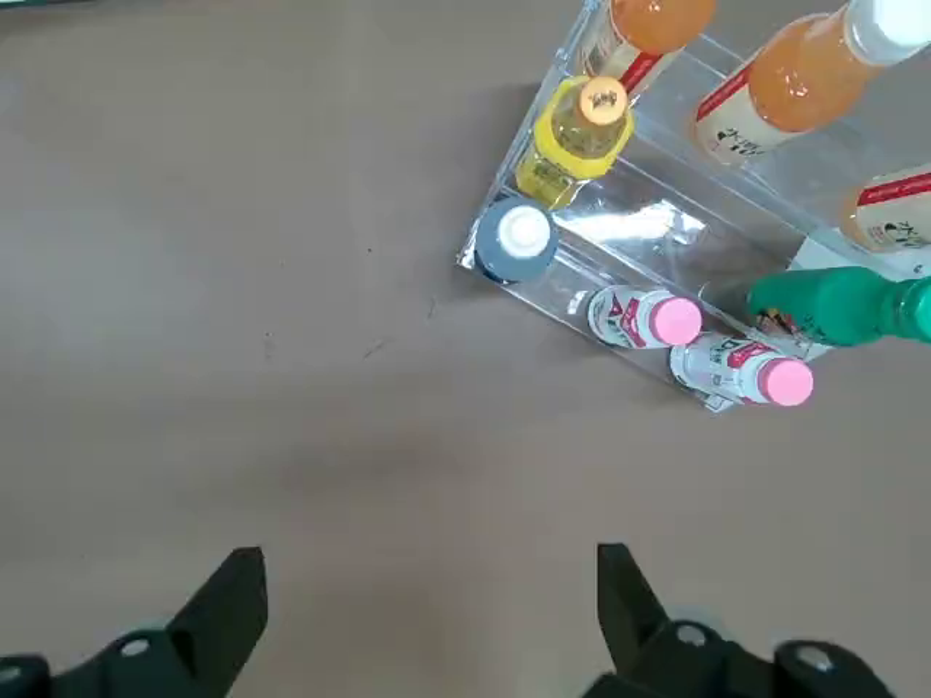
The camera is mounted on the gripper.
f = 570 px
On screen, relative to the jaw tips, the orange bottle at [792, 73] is higher.
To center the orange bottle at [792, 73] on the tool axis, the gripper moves 19.2 centimeters right and 19.2 centimeters up.
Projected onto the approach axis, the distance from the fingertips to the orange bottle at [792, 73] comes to 18.5 centimeters.
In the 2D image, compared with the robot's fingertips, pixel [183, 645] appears lower.
